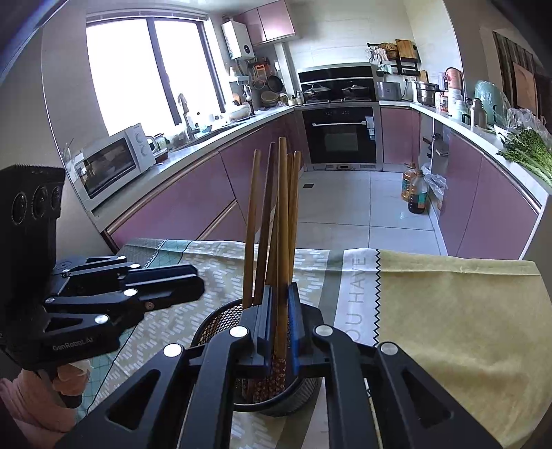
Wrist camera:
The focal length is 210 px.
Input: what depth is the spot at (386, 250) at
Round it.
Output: Approximately 27 cm
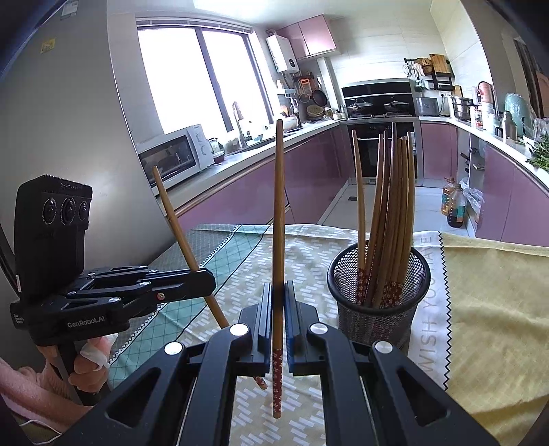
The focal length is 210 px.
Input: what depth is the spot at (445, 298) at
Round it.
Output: Approximately 19 cm
